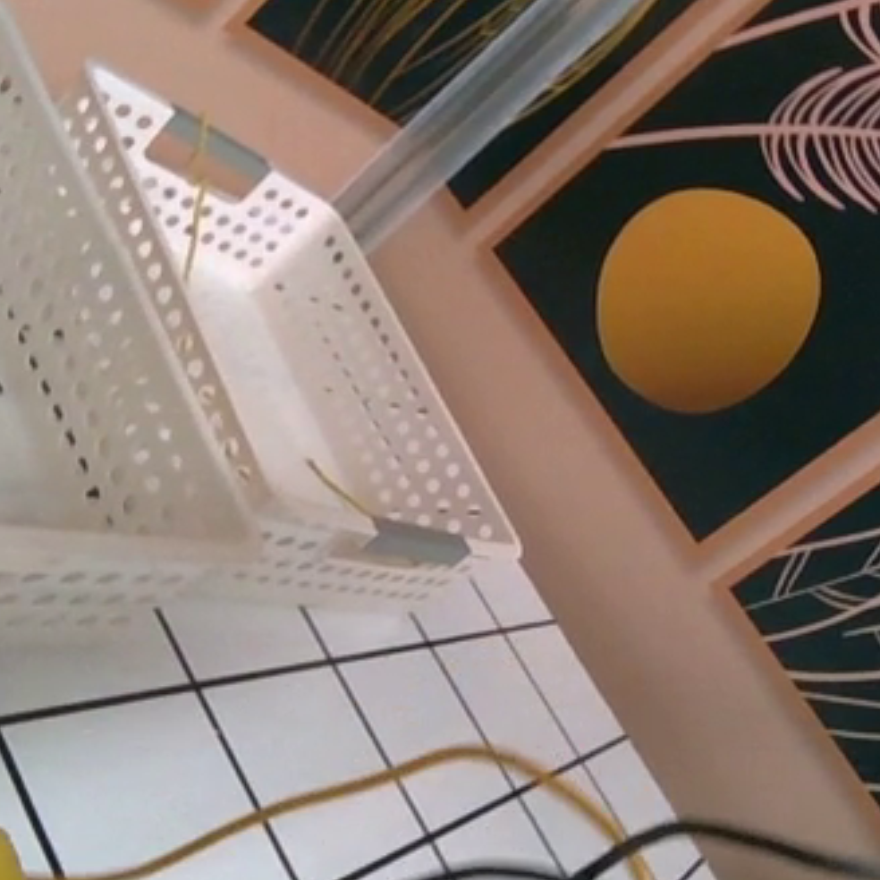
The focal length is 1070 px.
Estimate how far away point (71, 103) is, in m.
0.540
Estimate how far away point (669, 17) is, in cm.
85.0
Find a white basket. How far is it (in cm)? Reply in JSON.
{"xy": [296, 355], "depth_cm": 70.9}
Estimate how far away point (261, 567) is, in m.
0.480
